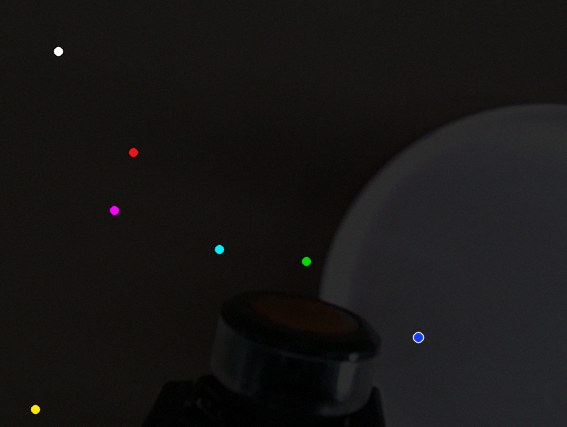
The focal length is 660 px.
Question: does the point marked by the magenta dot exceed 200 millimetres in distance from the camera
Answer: Yes

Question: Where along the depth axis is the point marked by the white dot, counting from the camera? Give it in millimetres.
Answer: In camera coordinates, the point marked by the white dot has a depth of 302 millimetres.

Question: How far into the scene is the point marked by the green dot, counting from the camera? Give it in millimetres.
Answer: From where the picture was taken, the point marked by the green dot is about 312 millimetres away.

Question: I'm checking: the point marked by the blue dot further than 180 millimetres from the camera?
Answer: Yes

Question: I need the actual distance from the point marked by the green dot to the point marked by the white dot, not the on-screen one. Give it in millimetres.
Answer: Taking depth into account, the point marked by the green dot and the point marked by the white dot are 149 millimetres apart.

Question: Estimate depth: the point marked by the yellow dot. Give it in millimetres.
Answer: The camera's distance to the point marked by the yellow dot comes out to 350 millimetres.

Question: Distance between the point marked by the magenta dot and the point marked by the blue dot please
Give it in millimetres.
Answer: The actual distance between the point marked by the magenta dot and the point marked by the blue dot is close to 156 millimetres.

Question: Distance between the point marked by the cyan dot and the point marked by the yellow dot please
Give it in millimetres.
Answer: Going straight from the point marked by the cyan dot to the point marked by the yellow dot covers 134 millimetres.

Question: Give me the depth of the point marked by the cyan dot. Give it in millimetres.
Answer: Seen from the camera, the point marked by the cyan dot lies at a depth of 316 millimetres.

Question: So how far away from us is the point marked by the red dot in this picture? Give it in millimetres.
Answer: The point marked by the red dot is at a depth of 310 millimetres.

